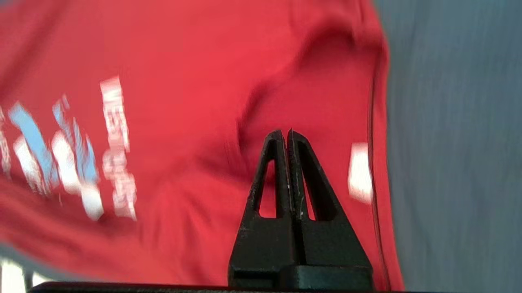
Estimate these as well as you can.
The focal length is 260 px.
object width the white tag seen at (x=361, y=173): 1.5 cm
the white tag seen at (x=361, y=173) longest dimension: 4.2 cm
